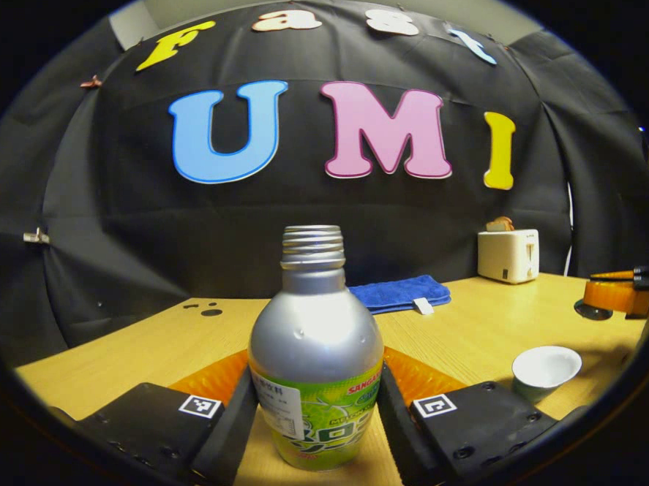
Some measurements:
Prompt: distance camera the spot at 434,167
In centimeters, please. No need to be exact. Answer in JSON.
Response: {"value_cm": 56}

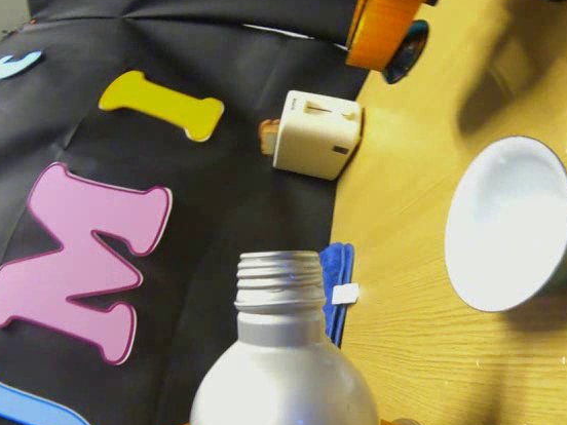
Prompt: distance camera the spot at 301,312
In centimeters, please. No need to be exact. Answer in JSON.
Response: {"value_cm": 8}

